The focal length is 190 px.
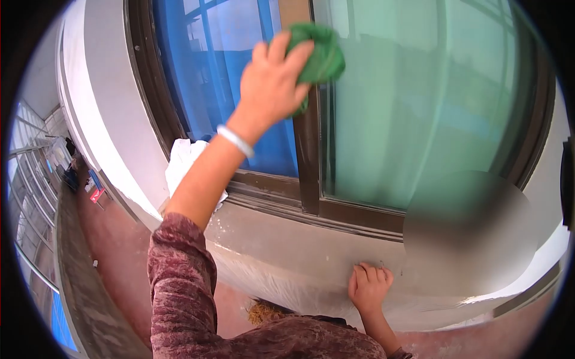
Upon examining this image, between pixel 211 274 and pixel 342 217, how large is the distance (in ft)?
1.69

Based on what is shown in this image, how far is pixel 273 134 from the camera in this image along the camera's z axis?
59.6 centimetres

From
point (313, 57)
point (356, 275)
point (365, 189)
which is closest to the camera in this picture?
point (313, 57)

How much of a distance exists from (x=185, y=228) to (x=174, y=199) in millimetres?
47

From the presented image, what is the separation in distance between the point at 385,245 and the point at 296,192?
1.022 ft

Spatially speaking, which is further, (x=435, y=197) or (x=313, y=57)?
(x=435, y=197)

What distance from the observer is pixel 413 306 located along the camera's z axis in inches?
15.30

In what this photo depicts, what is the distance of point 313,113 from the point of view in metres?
0.32

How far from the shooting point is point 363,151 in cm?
53.1

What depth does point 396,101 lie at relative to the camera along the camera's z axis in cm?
39.3

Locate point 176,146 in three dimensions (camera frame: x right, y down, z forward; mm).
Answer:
(-420, -132, 566)

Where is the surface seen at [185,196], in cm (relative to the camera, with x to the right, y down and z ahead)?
(-15.9, 1.9, 24.2)

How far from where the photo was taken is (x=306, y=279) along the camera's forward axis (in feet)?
1.51

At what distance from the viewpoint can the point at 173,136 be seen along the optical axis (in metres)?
0.57

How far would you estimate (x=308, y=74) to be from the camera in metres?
0.24

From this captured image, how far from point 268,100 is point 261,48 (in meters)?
0.08

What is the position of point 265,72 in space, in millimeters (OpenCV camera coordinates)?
(-38, -155, 226)

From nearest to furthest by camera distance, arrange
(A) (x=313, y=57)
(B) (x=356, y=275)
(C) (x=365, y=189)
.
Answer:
(A) (x=313, y=57) < (B) (x=356, y=275) < (C) (x=365, y=189)

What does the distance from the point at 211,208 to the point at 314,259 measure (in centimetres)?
31.1

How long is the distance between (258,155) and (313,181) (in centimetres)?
27.3

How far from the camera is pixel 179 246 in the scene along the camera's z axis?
21.8 cm

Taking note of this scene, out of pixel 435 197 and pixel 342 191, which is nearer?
pixel 435 197
